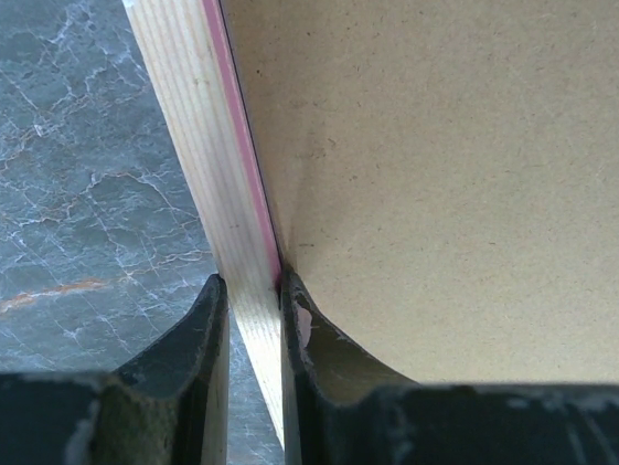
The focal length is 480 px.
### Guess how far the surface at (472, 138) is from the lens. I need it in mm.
It's roughly 127 mm from the lens.

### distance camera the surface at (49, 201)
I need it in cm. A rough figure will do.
Estimated at 14 cm.

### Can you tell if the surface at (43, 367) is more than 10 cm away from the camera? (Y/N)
Y

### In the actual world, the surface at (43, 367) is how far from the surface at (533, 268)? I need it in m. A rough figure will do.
I'd say 0.21 m.

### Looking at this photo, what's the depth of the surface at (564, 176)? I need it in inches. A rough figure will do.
Around 5 in.

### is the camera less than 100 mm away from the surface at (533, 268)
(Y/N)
N

